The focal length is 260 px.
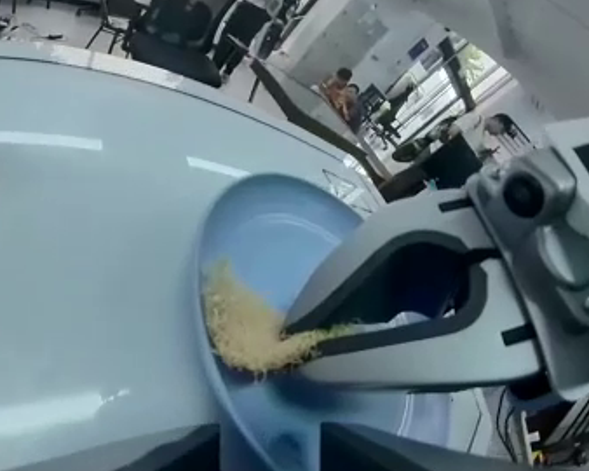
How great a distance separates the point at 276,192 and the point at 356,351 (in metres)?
0.15

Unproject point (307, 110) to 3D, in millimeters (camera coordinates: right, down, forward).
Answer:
(68, -600, 1265)

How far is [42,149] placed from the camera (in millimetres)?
129

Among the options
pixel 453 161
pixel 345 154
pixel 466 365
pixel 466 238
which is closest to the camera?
pixel 466 365

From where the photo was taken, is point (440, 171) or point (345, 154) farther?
point (440, 171)

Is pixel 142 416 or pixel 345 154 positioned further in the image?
pixel 345 154

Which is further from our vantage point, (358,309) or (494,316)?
(358,309)

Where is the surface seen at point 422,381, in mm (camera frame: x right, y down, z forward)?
(47, 49, 80)

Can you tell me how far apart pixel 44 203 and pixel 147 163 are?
0.272 feet

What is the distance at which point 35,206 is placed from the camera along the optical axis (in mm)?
107

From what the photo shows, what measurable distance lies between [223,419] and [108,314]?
3.08 inches

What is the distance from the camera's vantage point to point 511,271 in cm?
9.1

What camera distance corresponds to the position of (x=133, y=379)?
9.3 centimetres

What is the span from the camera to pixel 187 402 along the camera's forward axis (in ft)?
0.33

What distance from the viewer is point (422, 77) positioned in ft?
18.58

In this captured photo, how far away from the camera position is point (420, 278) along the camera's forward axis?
12.9cm

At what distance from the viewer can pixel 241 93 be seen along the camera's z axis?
2734mm

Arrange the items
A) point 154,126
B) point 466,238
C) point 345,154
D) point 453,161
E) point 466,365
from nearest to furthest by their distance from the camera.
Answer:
point 466,365
point 466,238
point 154,126
point 345,154
point 453,161

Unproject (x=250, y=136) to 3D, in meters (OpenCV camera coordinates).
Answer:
(-0.052, -0.121, 0.321)

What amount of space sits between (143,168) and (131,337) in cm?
12.7

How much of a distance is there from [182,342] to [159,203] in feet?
0.32

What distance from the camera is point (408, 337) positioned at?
3.53 inches

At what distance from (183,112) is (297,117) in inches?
40.28
